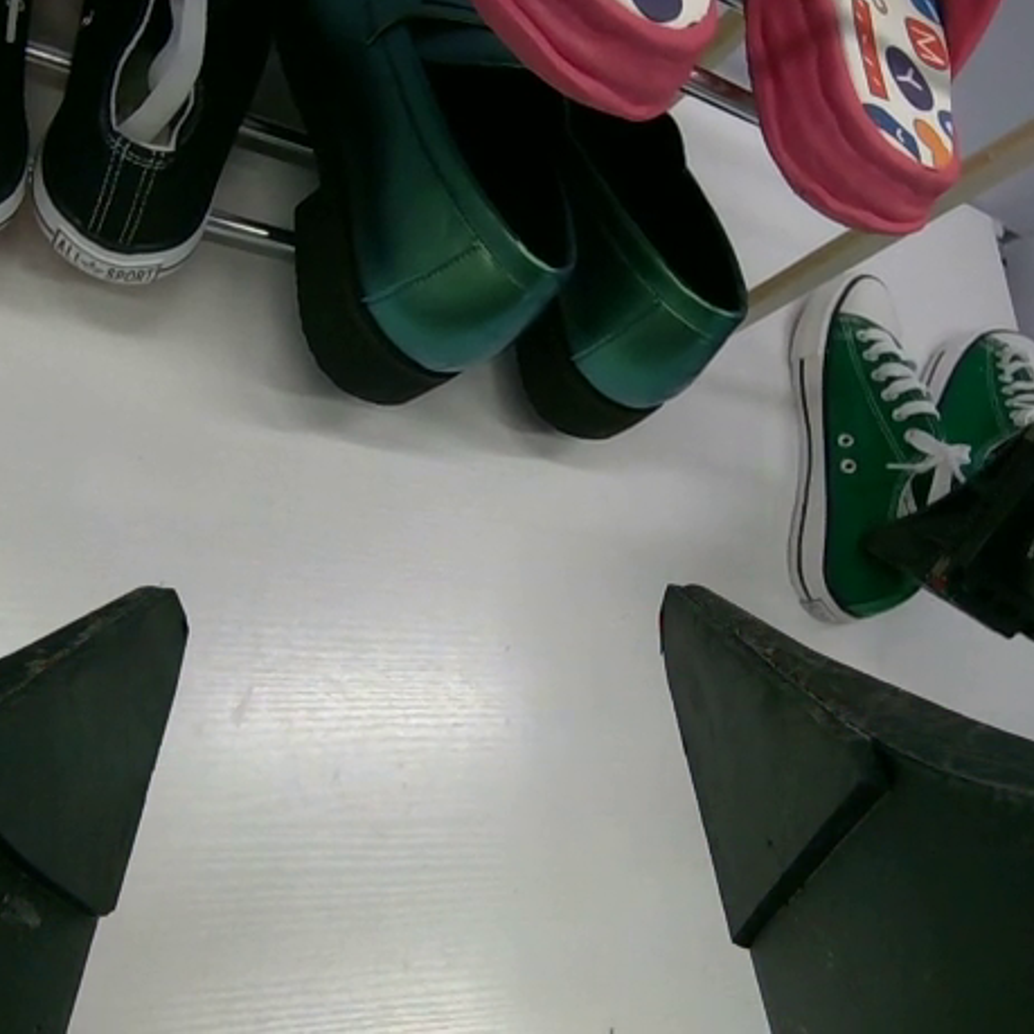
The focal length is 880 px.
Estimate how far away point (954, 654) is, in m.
0.618
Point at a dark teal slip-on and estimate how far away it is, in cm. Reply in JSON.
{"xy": [435, 235], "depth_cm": 32.8}
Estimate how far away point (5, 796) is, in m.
0.093
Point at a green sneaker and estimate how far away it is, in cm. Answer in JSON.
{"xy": [877, 460], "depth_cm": 53.0}
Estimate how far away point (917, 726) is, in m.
0.085
